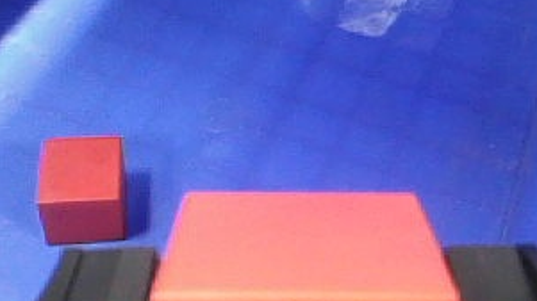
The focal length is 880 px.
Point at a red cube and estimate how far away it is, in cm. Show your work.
Location: (79, 168)
Opposite edges: (37, 191), (123, 188)
Size in pixels = sqrt((123 - 37)^2 + (191 - 188)^2) = 86 px
Actual size: about 3.6 cm
Distance from the camera = focal length * actual size / size in pixels = 880 * 3.6 / 86 = 36.8 cm
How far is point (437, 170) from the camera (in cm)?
45.1
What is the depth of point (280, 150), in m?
0.455
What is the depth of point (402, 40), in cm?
51.8
